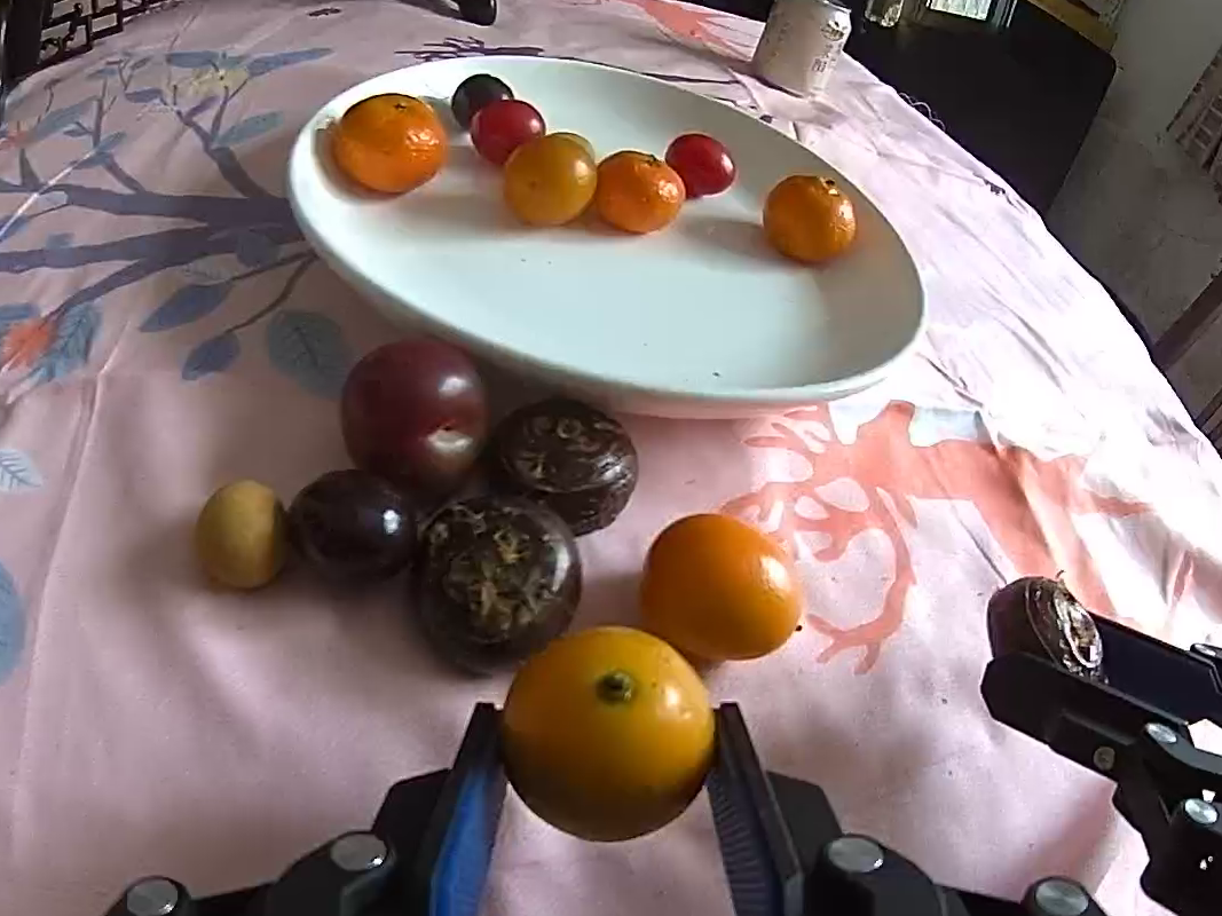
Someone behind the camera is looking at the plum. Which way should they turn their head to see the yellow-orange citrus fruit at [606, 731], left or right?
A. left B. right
B. right

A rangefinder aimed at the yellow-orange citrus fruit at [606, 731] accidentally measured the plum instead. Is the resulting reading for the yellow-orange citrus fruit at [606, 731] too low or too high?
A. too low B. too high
B. too high

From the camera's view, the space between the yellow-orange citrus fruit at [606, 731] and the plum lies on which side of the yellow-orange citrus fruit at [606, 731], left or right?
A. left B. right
A. left

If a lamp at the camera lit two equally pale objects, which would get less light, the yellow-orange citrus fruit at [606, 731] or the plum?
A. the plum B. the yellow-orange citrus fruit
A. the plum

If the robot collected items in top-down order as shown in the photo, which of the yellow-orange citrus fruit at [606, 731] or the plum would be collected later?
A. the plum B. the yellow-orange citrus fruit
B. the yellow-orange citrus fruit

